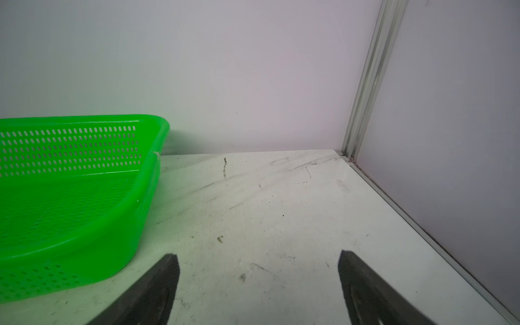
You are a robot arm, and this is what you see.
Could you estimate how far the basket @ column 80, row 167 is from the fingertips of the gripper?
38.8 centimetres

